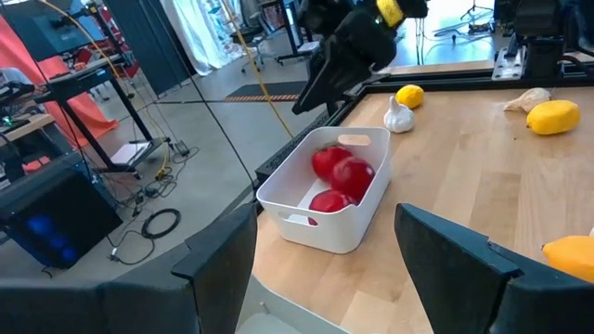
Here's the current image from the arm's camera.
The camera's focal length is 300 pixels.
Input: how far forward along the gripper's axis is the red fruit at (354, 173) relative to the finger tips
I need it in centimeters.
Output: roughly 30 centimeters
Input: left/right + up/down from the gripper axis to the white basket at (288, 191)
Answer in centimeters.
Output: left: 3 centimeters / down: 14 centimeters
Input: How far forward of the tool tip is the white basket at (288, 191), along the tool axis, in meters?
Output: roughly 0.33 meters
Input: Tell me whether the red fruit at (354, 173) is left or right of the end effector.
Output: right
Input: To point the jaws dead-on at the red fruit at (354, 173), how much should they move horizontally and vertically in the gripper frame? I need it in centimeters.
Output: right: 7 centimeters / down: 9 centimeters
